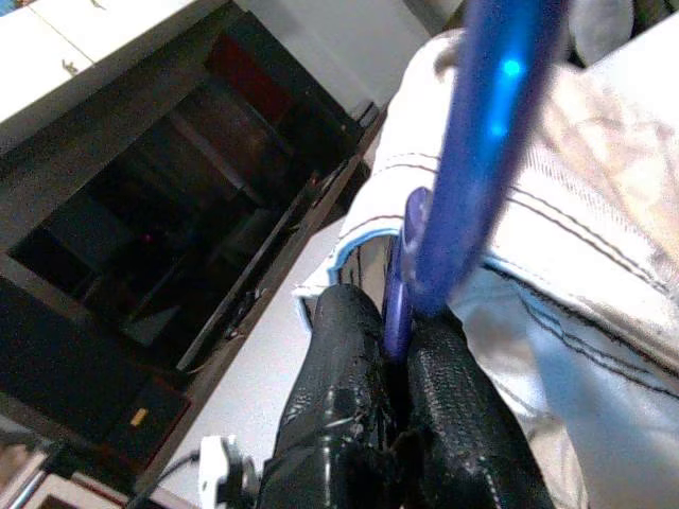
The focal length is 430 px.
The spot at (477, 178) and the spot at (365, 238): which of them is farther from the lens? -> spot at (365, 238)
The spot at (438, 322) from the spot at (459, 368), distance? Report lengths in m. Leave out the unit. -> 0.010
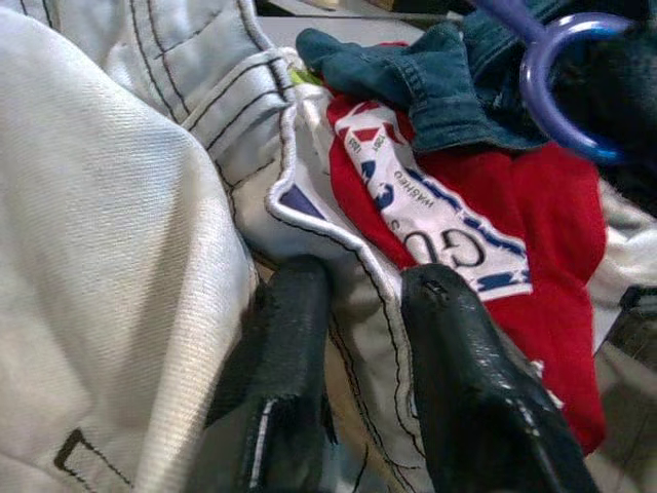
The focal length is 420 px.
The spot at (316, 319) and the spot at (374, 197): which of them is farther from the lens? -> spot at (374, 197)
The spot at (413, 240) from the spot at (316, 319), distance? Report lengths in m. Leave out the unit. -> 0.222
